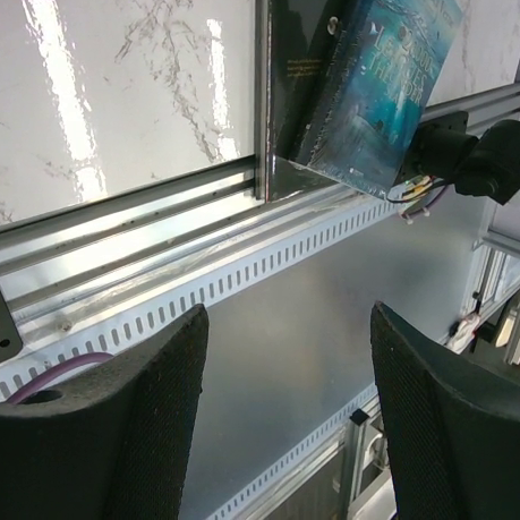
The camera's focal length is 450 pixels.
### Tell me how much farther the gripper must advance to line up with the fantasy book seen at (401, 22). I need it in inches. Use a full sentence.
The fingertips would draw even with the fantasy book seen at (401, 22) after a forward move of 13.3 inches.

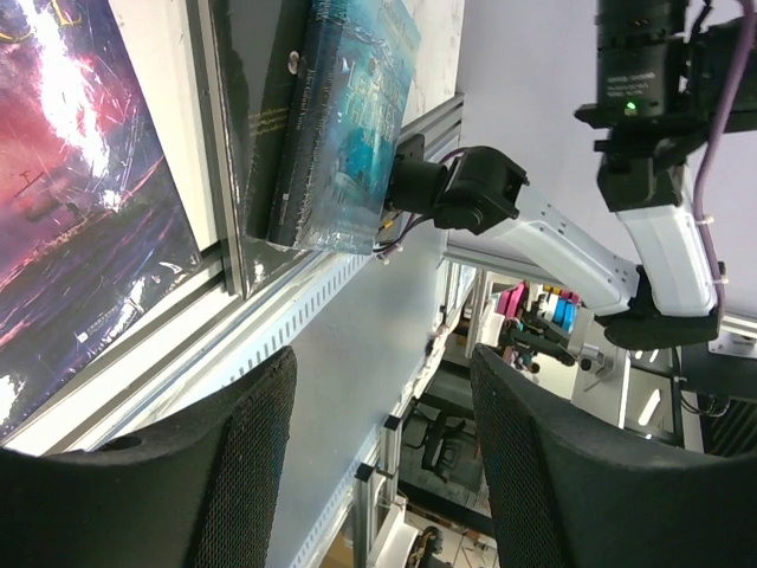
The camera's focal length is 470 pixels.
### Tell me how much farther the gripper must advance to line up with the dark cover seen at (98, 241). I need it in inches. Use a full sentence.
The fingertips would draw even with the dark cover seen at (98, 241) after a forward move of 2.9 inches.

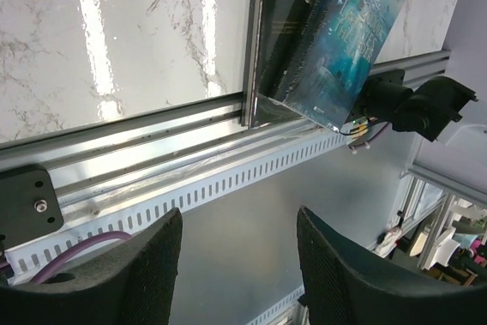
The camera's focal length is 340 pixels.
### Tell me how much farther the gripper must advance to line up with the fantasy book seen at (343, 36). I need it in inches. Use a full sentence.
The fingertips would draw even with the fantasy book seen at (343, 36) after a forward move of 12.0 inches.

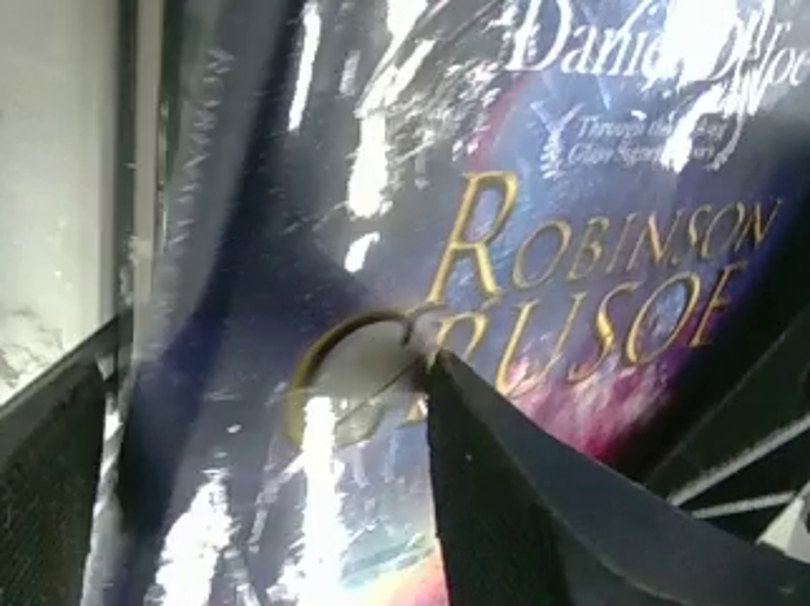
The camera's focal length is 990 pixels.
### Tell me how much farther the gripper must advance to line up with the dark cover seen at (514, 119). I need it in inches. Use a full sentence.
The fingertips would draw even with the dark cover seen at (514, 119) after a forward move of 0.6 inches.

